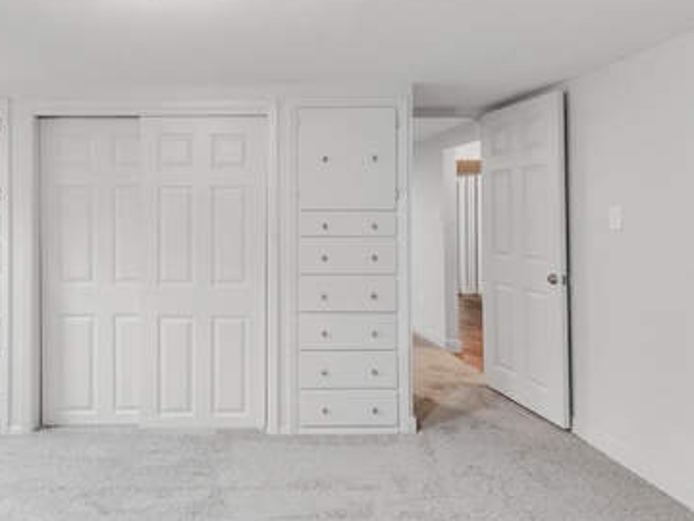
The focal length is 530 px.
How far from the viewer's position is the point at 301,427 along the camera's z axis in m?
3.37

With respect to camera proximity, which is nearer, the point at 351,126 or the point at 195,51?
the point at 195,51

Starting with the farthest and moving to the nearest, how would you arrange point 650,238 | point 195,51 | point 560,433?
point 560,433 → point 650,238 → point 195,51

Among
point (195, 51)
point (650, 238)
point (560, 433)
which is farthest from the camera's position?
point (560, 433)

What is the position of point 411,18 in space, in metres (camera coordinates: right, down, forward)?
(0.25, -1.00, 2.22)

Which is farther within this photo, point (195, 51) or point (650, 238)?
point (650, 238)

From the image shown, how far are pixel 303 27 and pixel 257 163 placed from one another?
3.86 ft

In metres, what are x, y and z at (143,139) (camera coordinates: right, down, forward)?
(-1.28, -0.75, 3.13)

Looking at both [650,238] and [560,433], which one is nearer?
[650,238]

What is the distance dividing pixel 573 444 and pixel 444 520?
4.06 ft

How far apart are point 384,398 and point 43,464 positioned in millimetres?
2000

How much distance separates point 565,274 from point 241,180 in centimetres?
205

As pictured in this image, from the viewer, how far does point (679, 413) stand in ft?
9.31

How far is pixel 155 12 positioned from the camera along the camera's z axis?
77.2 inches

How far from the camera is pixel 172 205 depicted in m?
3.20

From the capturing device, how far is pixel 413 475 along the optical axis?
114 inches

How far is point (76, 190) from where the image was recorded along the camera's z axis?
3161 millimetres

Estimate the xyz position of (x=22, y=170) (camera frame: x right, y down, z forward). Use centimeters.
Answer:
(-201, -55, 297)

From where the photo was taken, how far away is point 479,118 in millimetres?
4263

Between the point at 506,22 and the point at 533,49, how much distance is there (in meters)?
0.48

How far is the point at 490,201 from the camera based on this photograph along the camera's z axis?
415cm

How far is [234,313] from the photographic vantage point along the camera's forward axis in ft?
10.9

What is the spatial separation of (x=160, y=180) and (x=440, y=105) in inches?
83.3
